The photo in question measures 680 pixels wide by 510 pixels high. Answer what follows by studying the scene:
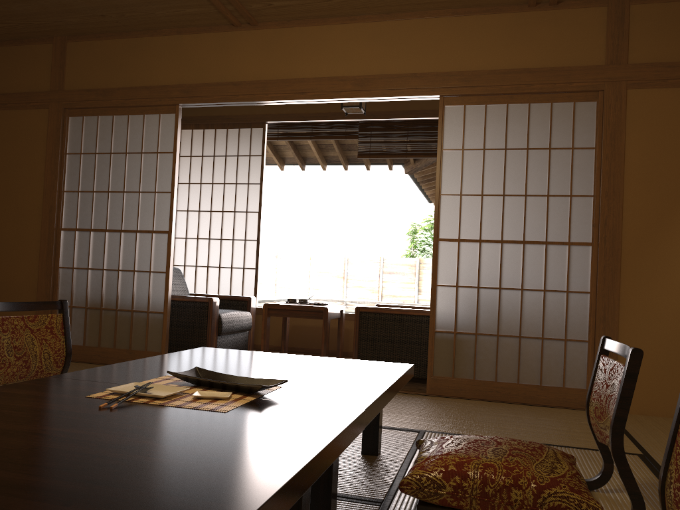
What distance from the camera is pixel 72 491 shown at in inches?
34.4

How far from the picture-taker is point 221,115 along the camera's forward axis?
19.9 ft

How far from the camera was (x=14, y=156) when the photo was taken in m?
4.66

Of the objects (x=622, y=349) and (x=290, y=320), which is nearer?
(x=622, y=349)

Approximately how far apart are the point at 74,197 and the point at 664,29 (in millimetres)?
7156

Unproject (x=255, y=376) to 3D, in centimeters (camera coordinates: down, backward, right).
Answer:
(37, -200, -29)

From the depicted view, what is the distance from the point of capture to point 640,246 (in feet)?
11.5

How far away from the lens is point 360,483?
2032 millimetres

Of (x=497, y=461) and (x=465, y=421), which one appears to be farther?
(x=465, y=421)

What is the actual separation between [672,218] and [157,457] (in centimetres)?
337

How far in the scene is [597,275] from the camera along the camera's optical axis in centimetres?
354

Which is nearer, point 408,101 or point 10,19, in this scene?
point 10,19

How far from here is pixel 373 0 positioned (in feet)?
12.4

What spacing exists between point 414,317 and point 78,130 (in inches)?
242

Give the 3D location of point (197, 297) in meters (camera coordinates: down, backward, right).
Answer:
(0.24, -4.60, -1.11)

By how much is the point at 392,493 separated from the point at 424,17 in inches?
122

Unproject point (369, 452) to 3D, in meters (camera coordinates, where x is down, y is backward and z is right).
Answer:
(0.75, -2.37, 0.12)

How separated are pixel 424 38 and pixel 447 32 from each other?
0.50ft

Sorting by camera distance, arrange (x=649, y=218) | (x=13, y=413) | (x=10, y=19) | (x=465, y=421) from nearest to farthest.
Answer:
(x=13, y=413) → (x=465, y=421) → (x=649, y=218) → (x=10, y=19)

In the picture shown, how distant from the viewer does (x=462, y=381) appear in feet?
12.3

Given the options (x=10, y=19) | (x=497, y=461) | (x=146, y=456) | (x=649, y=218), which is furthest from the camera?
(x=10, y=19)

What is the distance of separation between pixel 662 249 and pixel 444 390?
61.0 inches

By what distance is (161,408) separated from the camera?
57.1 inches
